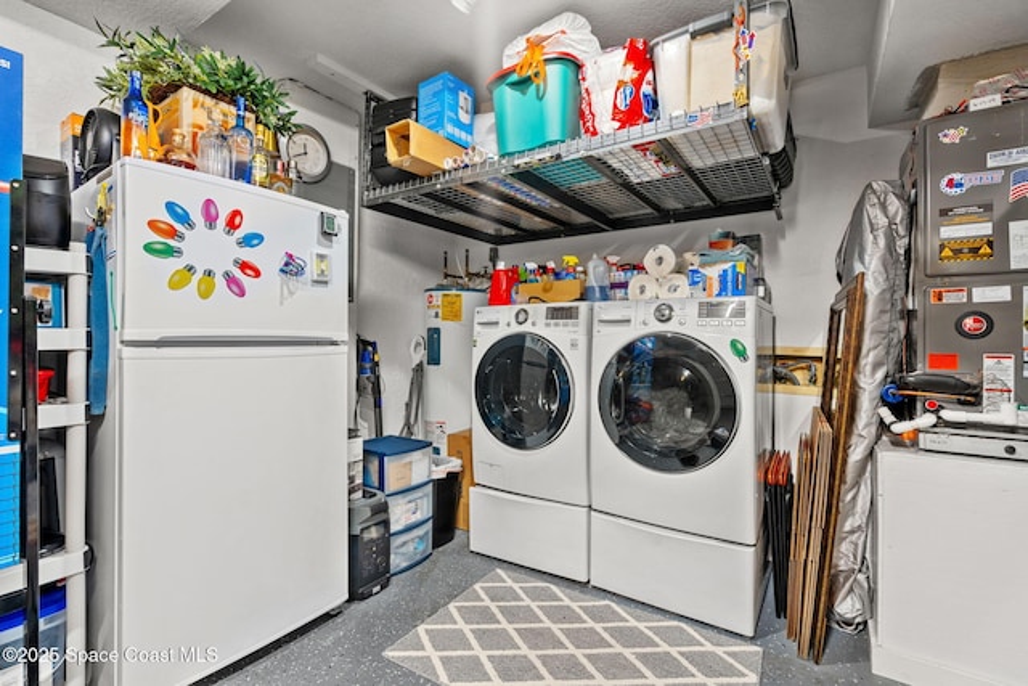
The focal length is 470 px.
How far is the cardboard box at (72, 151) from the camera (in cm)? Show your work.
Opposite edges: (73, 112), (71, 189)
Actual size ≈ 30.1 cm
Size in the image = √((73 - 71)² + (189 - 112)²) = 77 px
Depth = focal length · actual size / size in the image = 470 · 30.1 / 77 = 183.7 cm
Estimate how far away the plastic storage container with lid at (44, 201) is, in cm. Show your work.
Opposite edges: (45, 157), (50, 248)
Actual size ≈ 28.3 cm
Size in the image = √((50 - 45)² + (248 - 157)²) = 91 px
Depth = focal length · actual size / size in the image = 470 · 28.3 / 91 = 146.2 cm
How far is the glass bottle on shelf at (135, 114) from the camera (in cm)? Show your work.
Opposite edges: (136, 70), (134, 157)
Actual size ≈ 29.1 cm
Size in the image = √((136 - 134)² + (157 - 70)²) = 87 px
Depth = focal length · actual size / size in the image = 470 · 29.1 / 87 = 157.2 cm
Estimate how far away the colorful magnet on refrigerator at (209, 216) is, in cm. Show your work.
Opposite edges: (207, 198), (212, 230)
Actual size ≈ 10.8 cm
Size in the image = √((212 - 207)² + (230 - 198)²) = 32 px
Depth = focal length · actual size / size in the image = 470 · 10.8 / 32 = 158.6 cm
